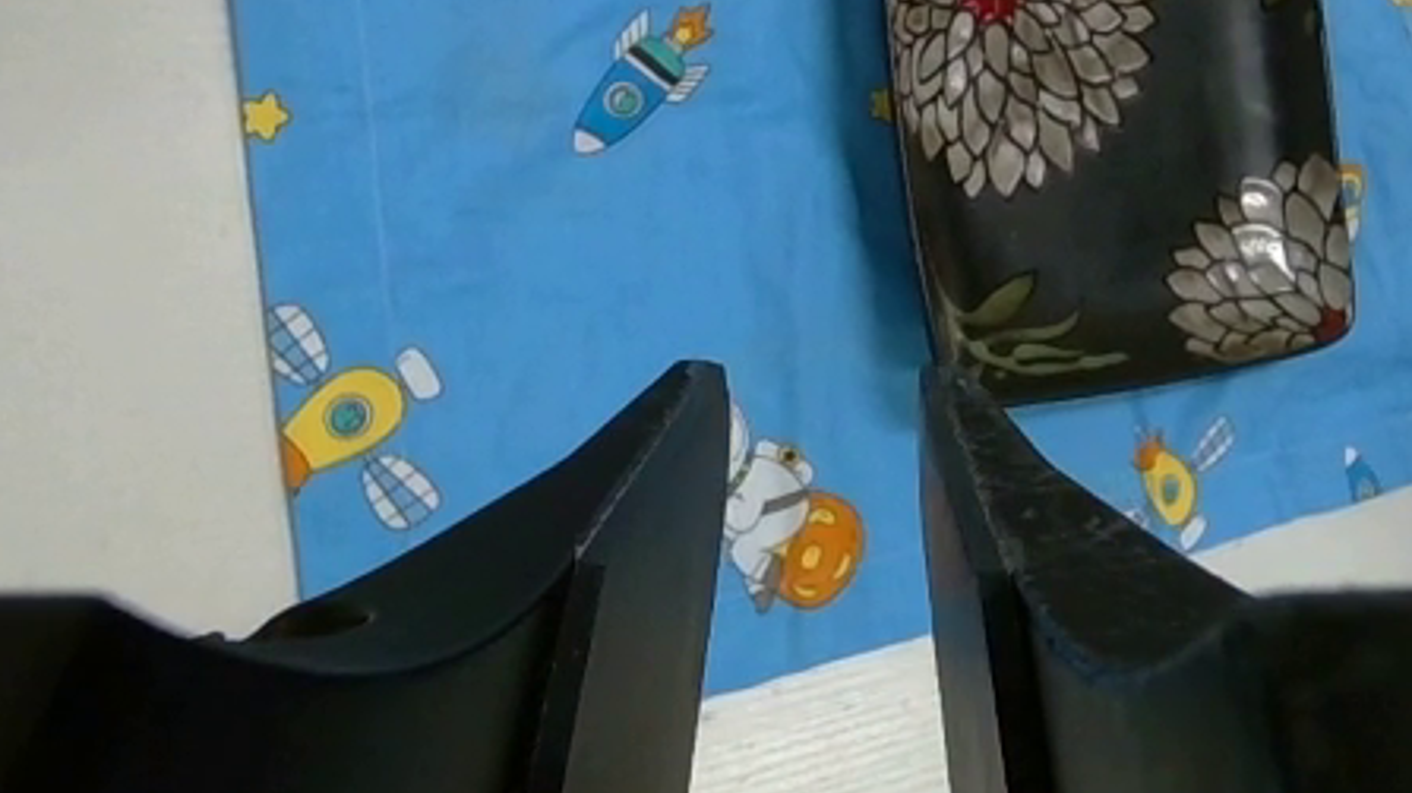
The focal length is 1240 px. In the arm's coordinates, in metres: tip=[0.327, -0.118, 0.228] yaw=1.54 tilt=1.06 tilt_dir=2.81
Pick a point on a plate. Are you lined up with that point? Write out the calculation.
Plate: pixel (1110, 93)
Spot straight below the gripper: (481, 382)
Gap right in the image ≈ 0.214 m
Gap up in the image ≈ 0.101 m
Image right, in the arm's axes = (cos(yaw), sin(yaw)) = (cos(1.54), sin(1.54)) = (0.031, 1.000)
Image up, in the arm's axes = (-sin(yaw), cos(yaw)) = (-1.000, 0.031)
Move = gap right × image right + gap up × image up = 0.214 × (0.031, 1.000) + 0.101 × (-1.000, 0.031) = (-0.094, 0.217) m
Target = tip + move = (0.327, -0.118) + (-0.094, 0.217) = (0.233, 0.099) m
Distance to move = √((-0.094)² + 0.217²) = 0.236 m
Lined up (within 0.02 m)? 0.236 ≥ 0.02, so no
